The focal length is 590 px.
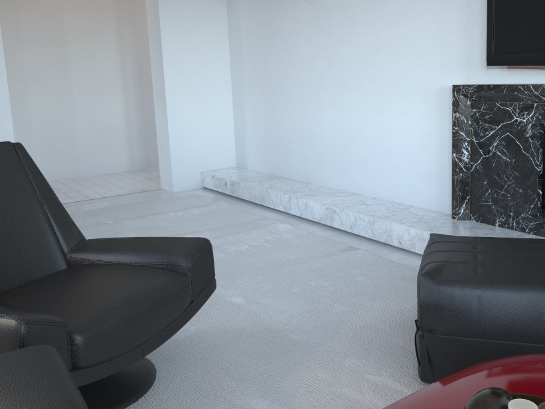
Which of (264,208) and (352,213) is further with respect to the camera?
(264,208)

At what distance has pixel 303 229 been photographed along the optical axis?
3.91 meters

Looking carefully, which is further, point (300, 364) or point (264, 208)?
point (264, 208)

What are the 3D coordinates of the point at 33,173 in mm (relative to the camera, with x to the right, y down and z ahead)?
(-892, -116, 2227)

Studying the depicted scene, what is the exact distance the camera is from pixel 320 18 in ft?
13.9

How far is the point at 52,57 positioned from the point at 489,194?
4.82m

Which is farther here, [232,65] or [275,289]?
[232,65]

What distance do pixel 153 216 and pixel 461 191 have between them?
2.27 m

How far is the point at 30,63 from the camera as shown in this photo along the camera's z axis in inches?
239

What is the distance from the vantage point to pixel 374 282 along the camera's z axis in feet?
9.42

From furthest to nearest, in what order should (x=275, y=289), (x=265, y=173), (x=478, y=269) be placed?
(x=265, y=173)
(x=275, y=289)
(x=478, y=269)

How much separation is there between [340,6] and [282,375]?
9.25 ft

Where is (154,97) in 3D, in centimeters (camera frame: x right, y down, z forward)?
(-109, -99, 545)

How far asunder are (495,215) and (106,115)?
184 inches

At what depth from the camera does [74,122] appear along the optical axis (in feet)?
21.0

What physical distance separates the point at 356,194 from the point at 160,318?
8.20ft

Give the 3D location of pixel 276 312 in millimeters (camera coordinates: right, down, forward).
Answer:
(18, 466, 2577)

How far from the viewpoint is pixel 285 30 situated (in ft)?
15.2

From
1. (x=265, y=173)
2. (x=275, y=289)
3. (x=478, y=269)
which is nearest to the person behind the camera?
(x=478, y=269)

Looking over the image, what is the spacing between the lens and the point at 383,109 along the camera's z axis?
12.5 ft

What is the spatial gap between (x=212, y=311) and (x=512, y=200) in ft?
5.44

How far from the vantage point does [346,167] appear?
168 inches

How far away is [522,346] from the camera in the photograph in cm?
179
